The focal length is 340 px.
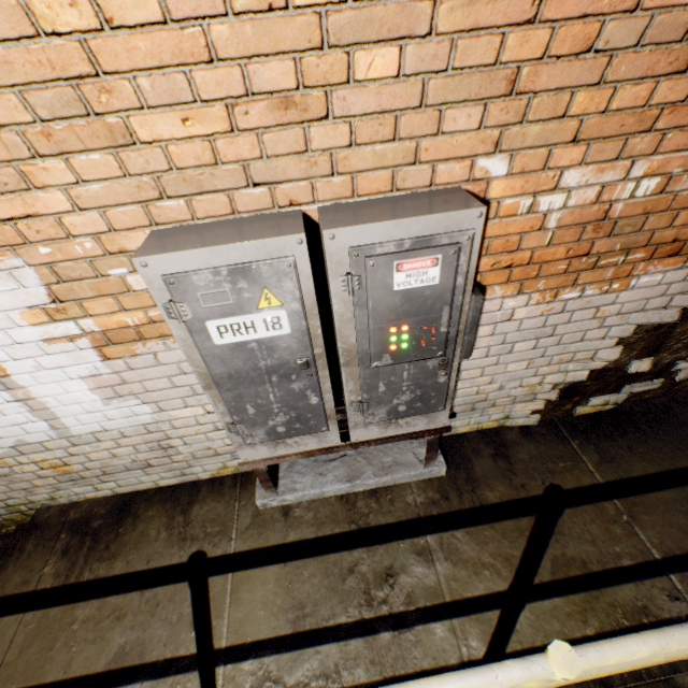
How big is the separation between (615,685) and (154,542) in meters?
3.16

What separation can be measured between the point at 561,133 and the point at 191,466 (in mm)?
2822

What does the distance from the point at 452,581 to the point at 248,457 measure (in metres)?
1.38

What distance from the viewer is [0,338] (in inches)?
62.1

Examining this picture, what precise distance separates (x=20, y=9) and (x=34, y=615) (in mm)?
2927

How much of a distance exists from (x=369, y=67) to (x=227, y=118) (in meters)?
0.46

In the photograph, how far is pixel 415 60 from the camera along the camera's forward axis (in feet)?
3.43

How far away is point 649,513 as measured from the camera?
85.7 inches

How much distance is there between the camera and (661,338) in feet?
7.54

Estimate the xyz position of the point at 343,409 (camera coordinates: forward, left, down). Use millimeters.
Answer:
(2314, 4, 438)

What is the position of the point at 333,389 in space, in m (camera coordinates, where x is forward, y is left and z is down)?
(2.17, 0.06, 0.29)

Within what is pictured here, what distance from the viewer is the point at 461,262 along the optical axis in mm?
1327

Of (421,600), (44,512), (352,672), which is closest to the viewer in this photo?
(352,672)

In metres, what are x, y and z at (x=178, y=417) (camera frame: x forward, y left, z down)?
(2.14, 1.02, 0.46)

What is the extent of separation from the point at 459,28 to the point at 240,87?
2.17 feet

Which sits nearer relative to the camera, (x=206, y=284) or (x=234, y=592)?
(x=206, y=284)

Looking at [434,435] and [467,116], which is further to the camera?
[434,435]

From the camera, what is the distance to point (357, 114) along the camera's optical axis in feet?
3.73

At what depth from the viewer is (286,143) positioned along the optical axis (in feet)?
3.85

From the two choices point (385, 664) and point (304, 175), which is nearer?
point (304, 175)

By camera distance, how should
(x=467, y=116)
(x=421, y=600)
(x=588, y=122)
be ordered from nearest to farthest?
1. (x=467, y=116)
2. (x=588, y=122)
3. (x=421, y=600)

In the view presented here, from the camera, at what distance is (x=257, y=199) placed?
131cm

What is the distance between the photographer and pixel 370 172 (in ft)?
4.26
